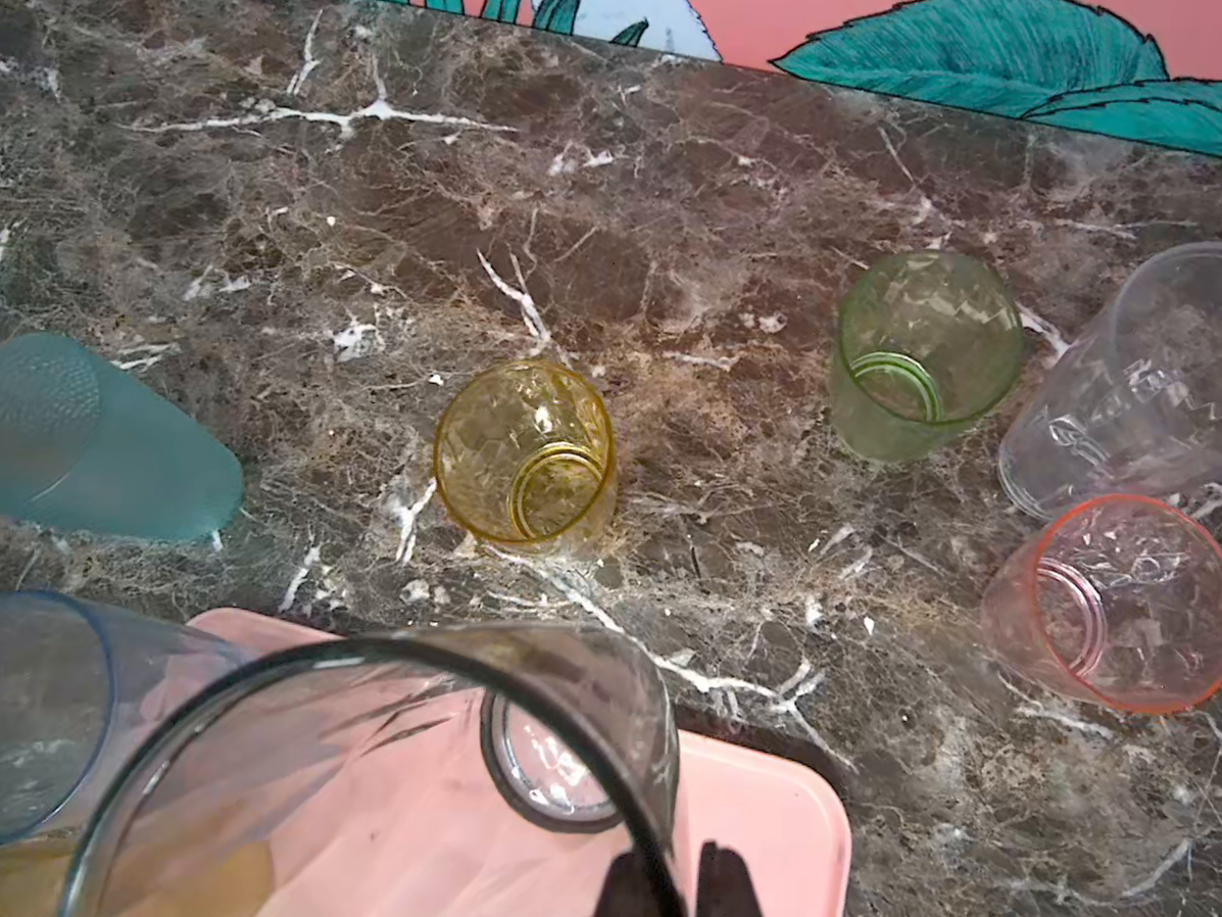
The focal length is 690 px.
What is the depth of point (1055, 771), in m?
0.351
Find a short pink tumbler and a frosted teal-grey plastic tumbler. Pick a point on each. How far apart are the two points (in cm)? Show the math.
Short pink tumbler: at (1116, 618), depth ≈ 35.4 cm
Frosted teal-grey plastic tumbler: at (60, 447), depth ≈ 30.5 cm
Gap in the image plane ≈ 50.6 cm
Depth gap = 35.4 − 30.5 = 4.9 cm
Distance = √(gap in the image plane² + depth gap²) = √(50.6² + 4.9²) = 50.8 cm
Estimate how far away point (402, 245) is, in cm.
45.2
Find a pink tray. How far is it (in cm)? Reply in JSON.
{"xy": [754, 805], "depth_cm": 35.2}
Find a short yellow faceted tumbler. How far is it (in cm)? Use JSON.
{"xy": [524, 447], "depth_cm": 38.7}
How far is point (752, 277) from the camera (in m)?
0.431
